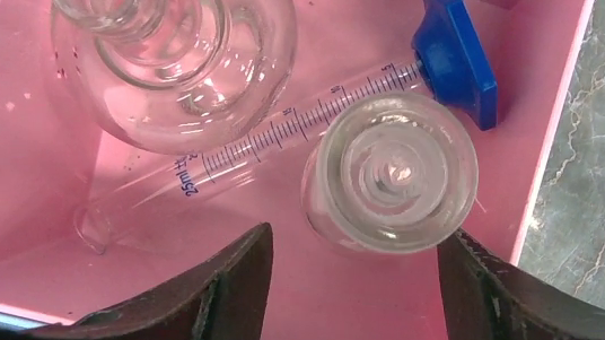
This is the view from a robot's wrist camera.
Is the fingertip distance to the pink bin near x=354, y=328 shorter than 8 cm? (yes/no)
yes
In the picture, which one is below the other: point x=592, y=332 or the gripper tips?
point x=592, y=332
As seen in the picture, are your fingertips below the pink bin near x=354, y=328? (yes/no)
no
